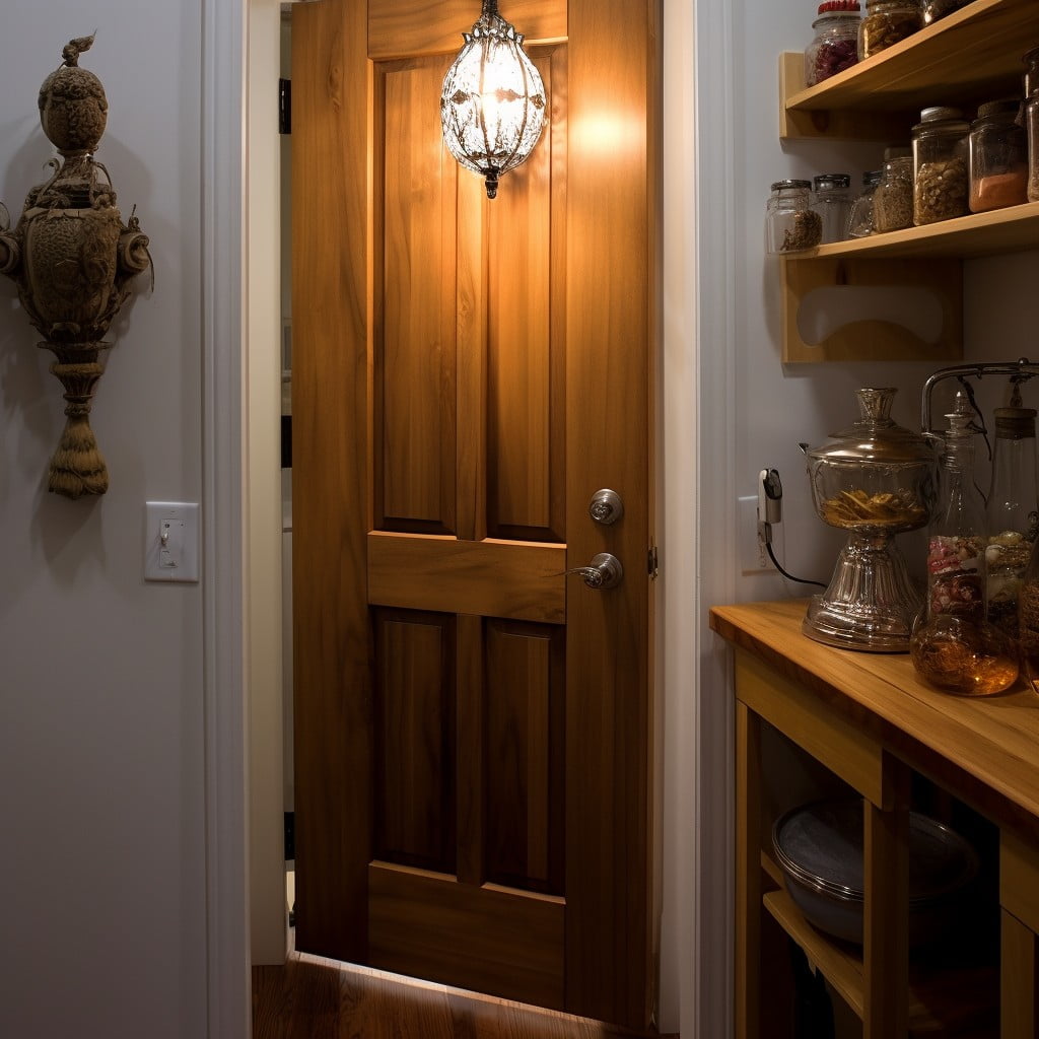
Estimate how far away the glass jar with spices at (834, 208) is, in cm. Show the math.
Edge pixels: (831, 173), (833, 242)
True size ≈ 10.4 cm
Size in the image = √((833 - 831)² + (242 - 173)²) = 69 px
Focal length ≈ 950 px
Depth = focal length × true size / size in the image = 950 × 10.4 / 69 = 143.2 cm
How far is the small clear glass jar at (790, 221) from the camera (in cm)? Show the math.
Edge pixels: (793, 179), (793, 251)
True size ≈ 10.6 cm
Size in the image = 251 - 179 = 72 px
Depth = focal length × true size / size in the image = 950 × 10.6 / 72 = 139.9 cm
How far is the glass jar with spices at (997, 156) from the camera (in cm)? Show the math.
Edge pixels: (998, 100), (997, 210)
True size ≈ 12.4 cm
Size in the image = √((998 - 997)² + (210 - 100)²) = 110 px
Depth = focal length × true size / size in the image = 950 × 12.4 / 110 = 107.1 cm
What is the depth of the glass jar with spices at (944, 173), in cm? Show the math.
Edge pixels: (940, 106), (940, 222)
True size ≈ 14.4 cm
Size in the image = 222 - 106 = 116 px
Depth = focal length × true size / size in the image = 950 × 14.4 / 116 = 117.9 cm
